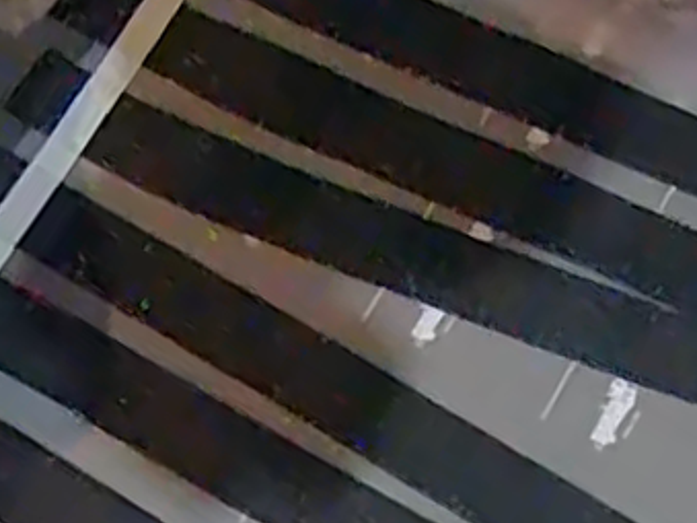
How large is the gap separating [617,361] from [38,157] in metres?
0.198

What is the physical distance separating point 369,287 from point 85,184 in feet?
0.327

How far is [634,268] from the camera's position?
0.354m

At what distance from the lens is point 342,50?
38.7 cm

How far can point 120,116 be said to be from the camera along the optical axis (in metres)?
0.386

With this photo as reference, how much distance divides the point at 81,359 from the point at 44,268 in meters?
0.033

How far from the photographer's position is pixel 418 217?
36.8 cm

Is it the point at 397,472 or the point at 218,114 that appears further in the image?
the point at 218,114

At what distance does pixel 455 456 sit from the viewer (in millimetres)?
347

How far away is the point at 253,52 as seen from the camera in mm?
389

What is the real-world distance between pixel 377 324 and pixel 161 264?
72mm

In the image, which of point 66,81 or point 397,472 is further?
point 66,81

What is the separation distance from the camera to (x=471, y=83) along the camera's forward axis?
14.91 inches

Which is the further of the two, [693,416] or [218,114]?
[218,114]

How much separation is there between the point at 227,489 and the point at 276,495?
0.050 feet

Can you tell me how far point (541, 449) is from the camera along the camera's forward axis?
13.61 inches

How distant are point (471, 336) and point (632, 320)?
49mm

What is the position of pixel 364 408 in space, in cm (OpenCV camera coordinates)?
(0.5, 4.5, 35.4)

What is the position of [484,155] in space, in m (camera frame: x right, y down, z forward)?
(0.043, -0.034, 0.368)

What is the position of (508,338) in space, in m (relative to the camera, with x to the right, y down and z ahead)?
(0.049, 0.024, 0.355)

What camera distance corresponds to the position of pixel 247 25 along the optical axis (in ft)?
1.281
